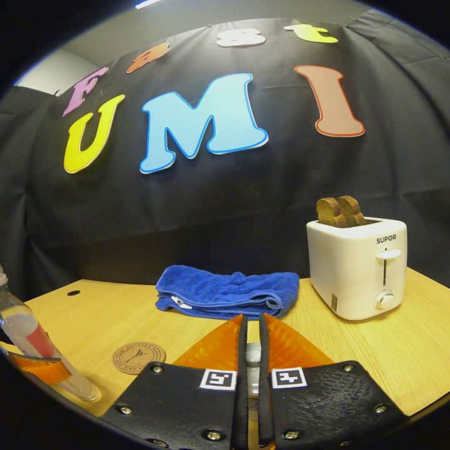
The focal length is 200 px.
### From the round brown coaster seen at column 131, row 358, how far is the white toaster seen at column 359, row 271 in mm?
354 millimeters

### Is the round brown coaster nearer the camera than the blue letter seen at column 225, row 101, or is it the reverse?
The round brown coaster

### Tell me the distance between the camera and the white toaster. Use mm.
238 millimeters

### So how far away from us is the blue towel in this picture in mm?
406 millimeters

